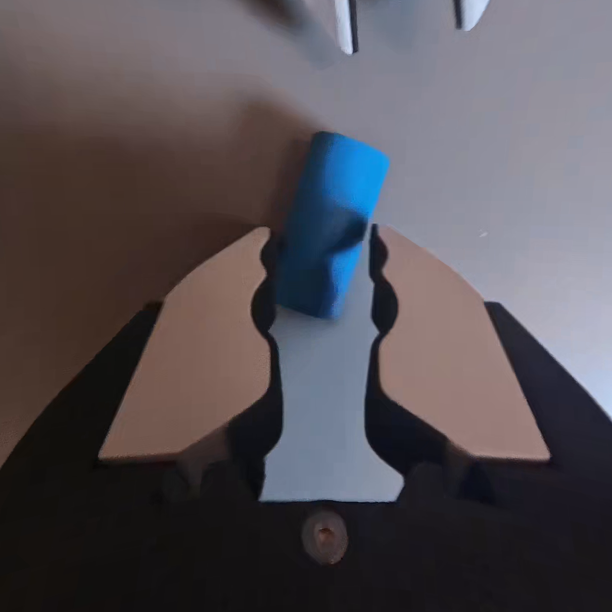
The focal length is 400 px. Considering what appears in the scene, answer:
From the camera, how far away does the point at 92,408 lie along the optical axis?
0.244 feet

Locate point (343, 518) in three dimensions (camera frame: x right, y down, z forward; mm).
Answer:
(5, 27, 55)

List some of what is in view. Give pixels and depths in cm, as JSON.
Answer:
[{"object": "fallen cylinder", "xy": [331, 229], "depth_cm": 13.0}]

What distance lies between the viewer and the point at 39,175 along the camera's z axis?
16.8 centimetres

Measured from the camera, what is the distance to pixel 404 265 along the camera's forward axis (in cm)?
10.5

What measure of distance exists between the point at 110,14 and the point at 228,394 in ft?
0.564

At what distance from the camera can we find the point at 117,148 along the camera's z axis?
0.536 ft

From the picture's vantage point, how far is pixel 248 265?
10.7cm

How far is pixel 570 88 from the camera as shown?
0.141 meters

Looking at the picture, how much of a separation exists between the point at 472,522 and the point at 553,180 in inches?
5.65

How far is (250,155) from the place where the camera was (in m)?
0.158

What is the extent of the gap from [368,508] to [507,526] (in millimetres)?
18

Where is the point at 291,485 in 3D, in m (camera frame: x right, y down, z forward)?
(-0.005, 0.072, 0.178)

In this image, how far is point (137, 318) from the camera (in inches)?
3.63
